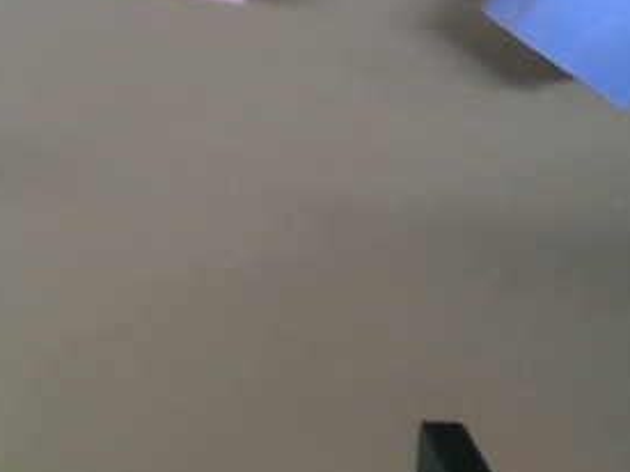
> Pixel 555,337 is how far from the camera? A rough figure will do.
approximately 50 centimeters
> Pixel 317,271 is how far from the camera? A rough figure will do.
approximately 47 centimeters
> Find the depth of pixel 205,246. A rough figure will do.
approximately 46 centimeters
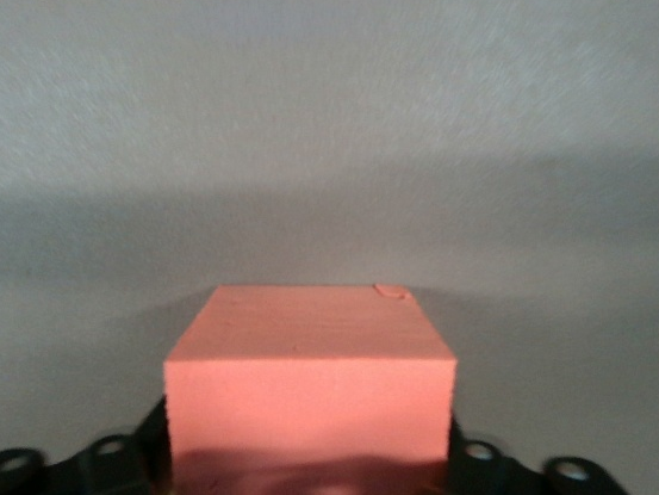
> Pixel 501,438 is how far from the camera? A rough figure will do.
approximately 16 centimeters
> Pixel 473,356 is how far from the camera? A rough figure will do.
approximately 16 centimeters
> Find the depth of pixel 474,101. A rough figure will do.
approximately 14 centimeters
